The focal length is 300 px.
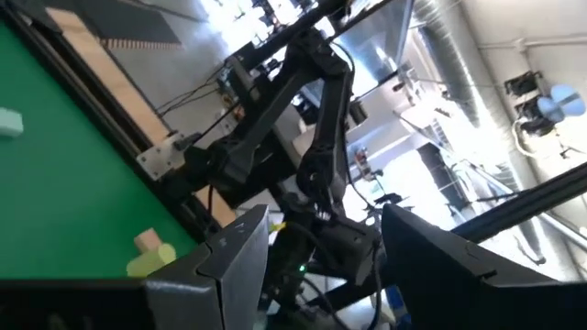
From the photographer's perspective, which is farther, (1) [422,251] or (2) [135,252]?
(2) [135,252]

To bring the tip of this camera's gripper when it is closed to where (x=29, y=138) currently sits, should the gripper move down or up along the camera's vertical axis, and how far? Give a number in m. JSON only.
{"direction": "up", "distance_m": 0.057}

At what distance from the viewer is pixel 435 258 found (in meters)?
0.07

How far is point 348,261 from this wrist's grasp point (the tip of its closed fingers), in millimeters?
278

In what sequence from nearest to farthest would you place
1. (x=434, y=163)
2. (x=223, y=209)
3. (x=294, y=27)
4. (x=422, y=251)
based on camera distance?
(x=422, y=251), (x=223, y=209), (x=294, y=27), (x=434, y=163)

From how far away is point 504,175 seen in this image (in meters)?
3.92

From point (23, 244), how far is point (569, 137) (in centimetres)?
414.5

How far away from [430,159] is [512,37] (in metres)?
2.03

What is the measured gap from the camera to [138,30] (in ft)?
8.92

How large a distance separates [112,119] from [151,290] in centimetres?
57.9

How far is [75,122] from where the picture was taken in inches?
18.18

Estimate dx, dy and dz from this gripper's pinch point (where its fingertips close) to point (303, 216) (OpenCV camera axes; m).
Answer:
(-0.001, 0.046, 0.290)

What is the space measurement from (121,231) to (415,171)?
4823 mm

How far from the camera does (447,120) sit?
4463mm

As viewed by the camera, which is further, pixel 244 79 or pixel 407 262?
pixel 244 79

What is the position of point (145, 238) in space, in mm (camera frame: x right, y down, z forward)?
(-223, 105, 437)

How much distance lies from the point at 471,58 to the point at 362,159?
199.6cm

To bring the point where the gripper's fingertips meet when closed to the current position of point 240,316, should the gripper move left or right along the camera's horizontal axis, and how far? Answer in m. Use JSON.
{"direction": "left", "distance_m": 0.024}

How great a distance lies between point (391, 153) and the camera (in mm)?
4756

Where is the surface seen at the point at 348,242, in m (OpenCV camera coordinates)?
(0.064, 0.092, 0.367)

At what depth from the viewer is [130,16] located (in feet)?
8.94

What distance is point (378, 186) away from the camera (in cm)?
478.8

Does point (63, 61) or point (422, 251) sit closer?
point (422, 251)

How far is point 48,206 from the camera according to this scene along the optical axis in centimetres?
35.5

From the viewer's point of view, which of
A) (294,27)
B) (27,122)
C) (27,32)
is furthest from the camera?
(294,27)

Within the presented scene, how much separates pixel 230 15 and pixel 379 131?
300.2 centimetres

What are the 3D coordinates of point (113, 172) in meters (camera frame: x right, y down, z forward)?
(-0.294, 0.008, 0.474)
